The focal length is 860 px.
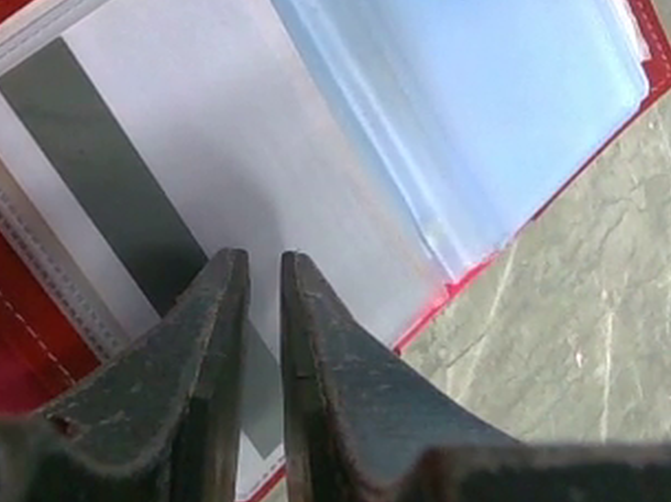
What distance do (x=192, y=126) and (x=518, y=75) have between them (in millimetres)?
75

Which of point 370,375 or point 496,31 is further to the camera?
point 496,31

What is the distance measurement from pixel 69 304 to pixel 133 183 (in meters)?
0.022

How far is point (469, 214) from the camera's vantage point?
185 millimetres

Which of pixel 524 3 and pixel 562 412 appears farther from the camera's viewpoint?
pixel 562 412

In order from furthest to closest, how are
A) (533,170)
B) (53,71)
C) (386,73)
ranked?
(533,170)
(386,73)
(53,71)

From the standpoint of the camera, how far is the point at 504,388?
21.0 cm

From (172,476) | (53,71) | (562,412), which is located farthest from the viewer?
(562,412)

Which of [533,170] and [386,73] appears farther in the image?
[533,170]

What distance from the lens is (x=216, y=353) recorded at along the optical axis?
10.6 centimetres

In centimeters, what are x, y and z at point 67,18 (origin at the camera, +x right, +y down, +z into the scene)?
(-4.4, -3.8, 13.5)

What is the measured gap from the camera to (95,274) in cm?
14.1

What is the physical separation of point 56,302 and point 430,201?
0.256ft

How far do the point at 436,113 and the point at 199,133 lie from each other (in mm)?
53

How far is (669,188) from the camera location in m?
0.235

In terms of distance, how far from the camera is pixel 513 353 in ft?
0.690

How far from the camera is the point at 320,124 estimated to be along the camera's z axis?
15.9cm

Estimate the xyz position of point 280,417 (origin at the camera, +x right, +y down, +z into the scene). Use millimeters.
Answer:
(-11, 31, 165)

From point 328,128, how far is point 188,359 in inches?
2.98

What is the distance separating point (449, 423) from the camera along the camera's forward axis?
3.15 inches

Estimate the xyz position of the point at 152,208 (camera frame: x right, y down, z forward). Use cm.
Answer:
(-3.1, -0.7, 14.3)

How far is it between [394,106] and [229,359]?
7.1 cm

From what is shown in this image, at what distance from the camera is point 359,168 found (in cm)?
16.6
